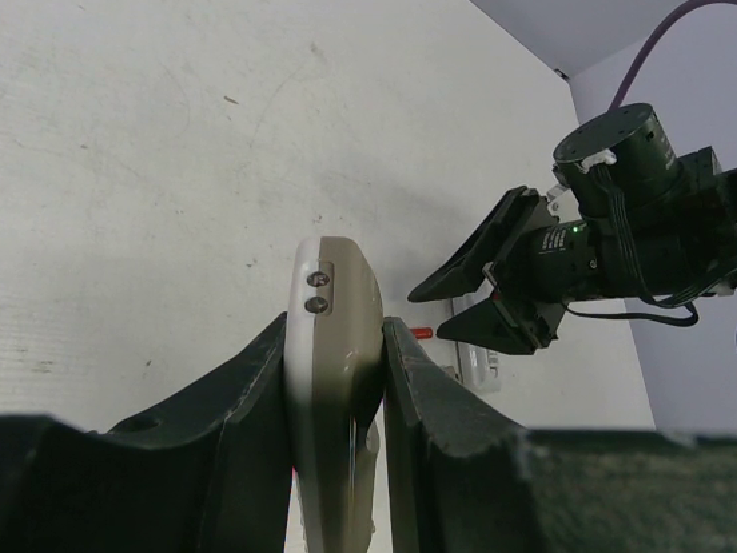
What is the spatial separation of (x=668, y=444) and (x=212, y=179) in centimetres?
36.2

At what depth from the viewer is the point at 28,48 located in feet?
0.97

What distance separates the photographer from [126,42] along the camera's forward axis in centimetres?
34.3

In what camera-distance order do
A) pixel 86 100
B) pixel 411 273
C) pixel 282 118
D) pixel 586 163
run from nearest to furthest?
pixel 586 163, pixel 86 100, pixel 282 118, pixel 411 273

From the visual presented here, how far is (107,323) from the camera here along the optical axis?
28.7 cm

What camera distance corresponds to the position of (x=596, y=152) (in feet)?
0.92

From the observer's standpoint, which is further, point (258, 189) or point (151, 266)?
point (258, 189)

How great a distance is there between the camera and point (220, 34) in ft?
1.33

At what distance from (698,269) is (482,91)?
0.47 metres

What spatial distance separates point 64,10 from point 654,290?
40.0 centimetres

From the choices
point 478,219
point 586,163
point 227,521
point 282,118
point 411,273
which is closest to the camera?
point 227,521

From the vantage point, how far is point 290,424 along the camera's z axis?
0.363 ft

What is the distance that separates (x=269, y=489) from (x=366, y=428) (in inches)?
1.29

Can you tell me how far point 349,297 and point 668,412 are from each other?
33.75 inches

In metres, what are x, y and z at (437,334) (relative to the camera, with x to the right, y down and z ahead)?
(0.058, 0.049, 0.450)

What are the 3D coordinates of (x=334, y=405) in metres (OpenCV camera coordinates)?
(-0.007, 0.026, 0.107)

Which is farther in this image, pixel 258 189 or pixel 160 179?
pixel 258 189

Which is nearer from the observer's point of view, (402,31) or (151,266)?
(151,266)

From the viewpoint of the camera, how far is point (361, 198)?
0.47m

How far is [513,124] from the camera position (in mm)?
738

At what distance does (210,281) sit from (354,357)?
0.25 metres

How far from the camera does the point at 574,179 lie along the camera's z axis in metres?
0.30

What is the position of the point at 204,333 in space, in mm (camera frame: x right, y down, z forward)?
(-102, 35, 327)
